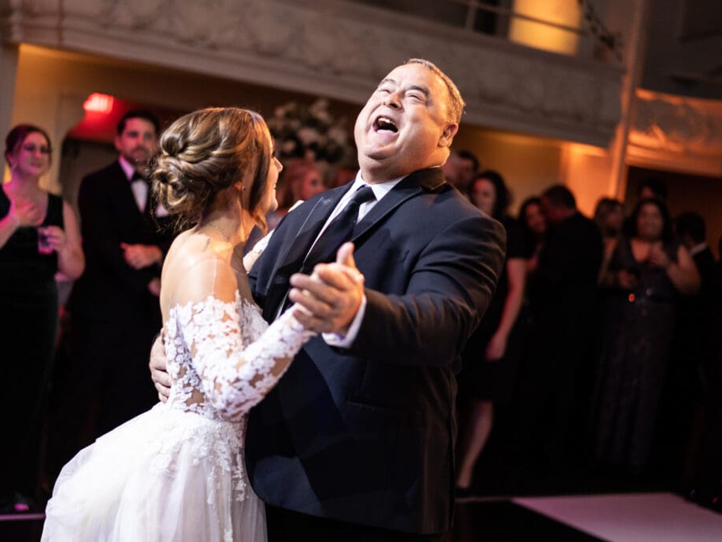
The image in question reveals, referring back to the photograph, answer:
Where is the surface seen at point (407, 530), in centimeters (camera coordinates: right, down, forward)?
(9, 51, 193)

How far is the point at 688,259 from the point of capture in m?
6.14

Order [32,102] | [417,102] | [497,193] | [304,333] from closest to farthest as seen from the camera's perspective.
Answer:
[304,333] → [417,102] → [497,193] → [32,102]

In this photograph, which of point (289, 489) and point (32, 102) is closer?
point (289, 489)

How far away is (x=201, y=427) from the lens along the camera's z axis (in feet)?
6.83

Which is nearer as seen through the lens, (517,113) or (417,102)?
(417,102)

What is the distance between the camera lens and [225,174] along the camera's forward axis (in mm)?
2133

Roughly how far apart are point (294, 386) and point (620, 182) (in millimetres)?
6923

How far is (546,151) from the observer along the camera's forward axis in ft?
27.9

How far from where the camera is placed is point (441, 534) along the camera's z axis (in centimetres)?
205

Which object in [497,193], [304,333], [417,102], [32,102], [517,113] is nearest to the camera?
[304,333]

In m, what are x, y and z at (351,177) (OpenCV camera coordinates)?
(-0.06, -0.55, 5.79)

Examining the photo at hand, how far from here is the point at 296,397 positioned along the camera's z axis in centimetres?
201

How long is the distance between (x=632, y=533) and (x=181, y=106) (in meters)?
4.18

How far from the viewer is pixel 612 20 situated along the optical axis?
8.64m

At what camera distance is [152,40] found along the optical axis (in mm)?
5869

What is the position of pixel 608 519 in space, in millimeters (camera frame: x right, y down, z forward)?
(1277, 1281, 5090)

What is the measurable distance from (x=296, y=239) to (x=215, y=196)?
0.21 m

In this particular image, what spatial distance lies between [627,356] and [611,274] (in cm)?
52

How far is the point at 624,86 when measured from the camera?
27.8ft

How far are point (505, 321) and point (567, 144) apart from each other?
142 inches

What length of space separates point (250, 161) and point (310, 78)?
4.48 metres
